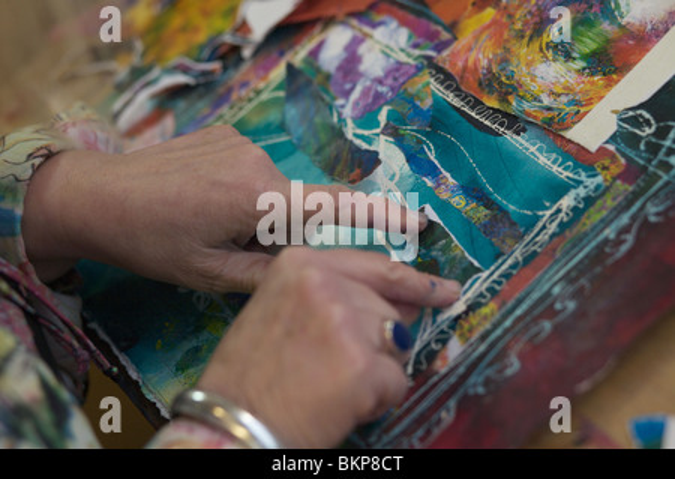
Q: please estimate depth for the silver bangle bracelet located at (224,418)
Report lengths in centimeters.
A: 48.7
